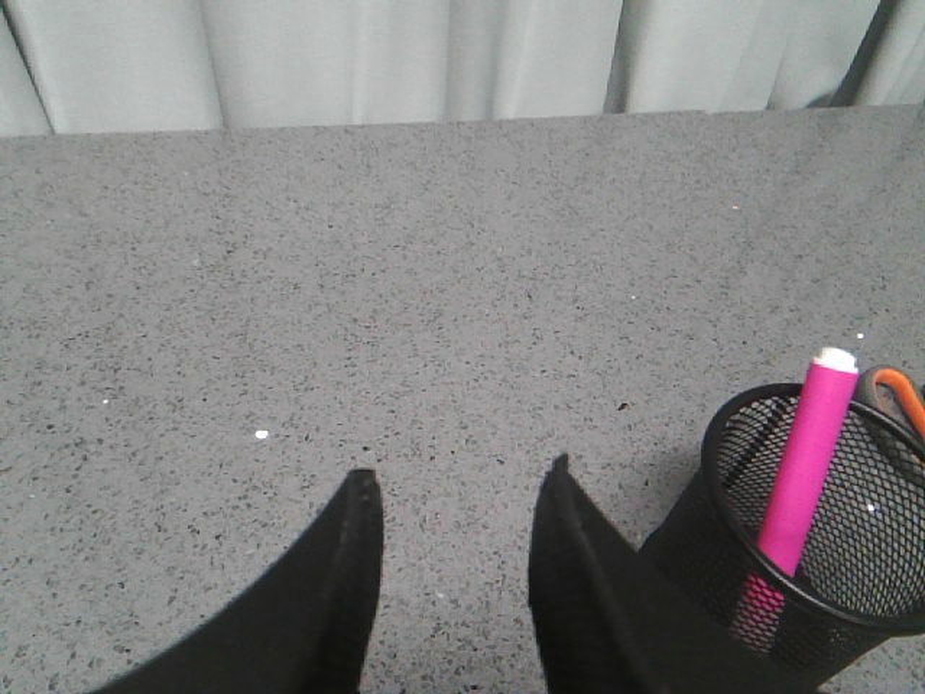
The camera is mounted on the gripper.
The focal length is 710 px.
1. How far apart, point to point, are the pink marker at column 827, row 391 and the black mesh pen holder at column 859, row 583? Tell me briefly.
Straight line: 90 mm.
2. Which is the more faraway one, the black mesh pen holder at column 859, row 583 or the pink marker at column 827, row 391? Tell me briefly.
Farther: the black mesh pen holder
